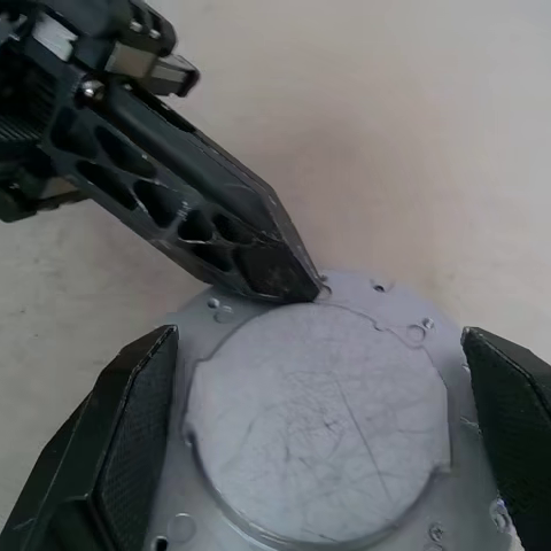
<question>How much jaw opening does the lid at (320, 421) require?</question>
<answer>roughly 4.9 centimeters</answer>
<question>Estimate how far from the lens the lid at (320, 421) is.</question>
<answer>About 8.8 centimeters from the camera.</answer>
